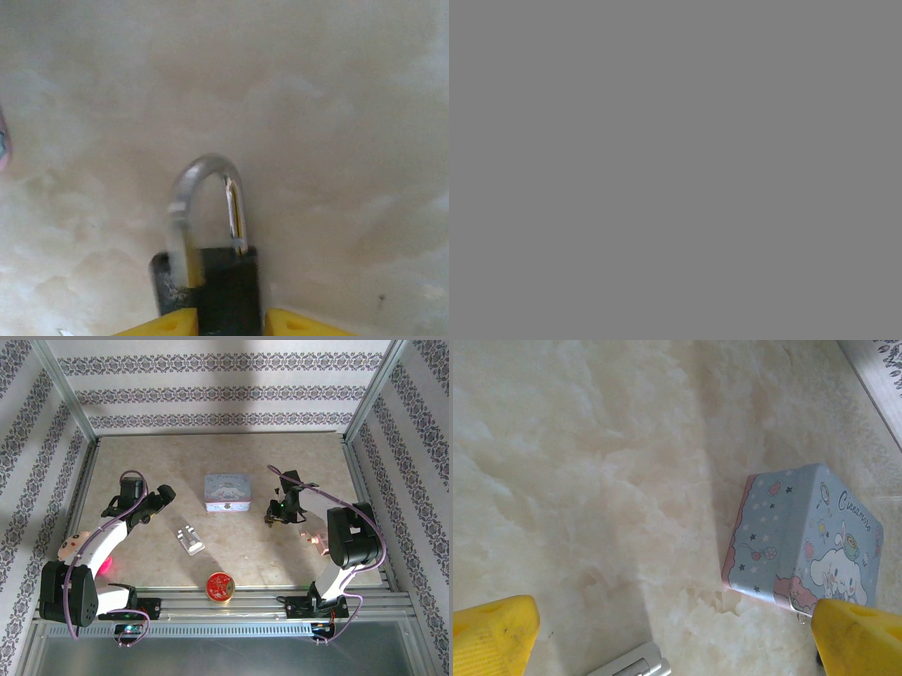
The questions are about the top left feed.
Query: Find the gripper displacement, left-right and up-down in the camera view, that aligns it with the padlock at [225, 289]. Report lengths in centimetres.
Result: Left: 0.2 centimetres, then up: 0.9 centimetres.
